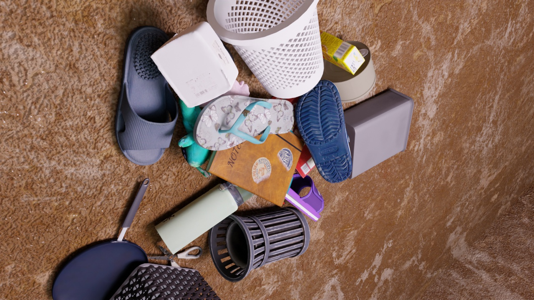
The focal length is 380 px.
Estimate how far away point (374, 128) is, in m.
1.056
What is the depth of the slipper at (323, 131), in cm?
88.5
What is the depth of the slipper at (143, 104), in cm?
67.2
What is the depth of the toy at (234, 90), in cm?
76.7
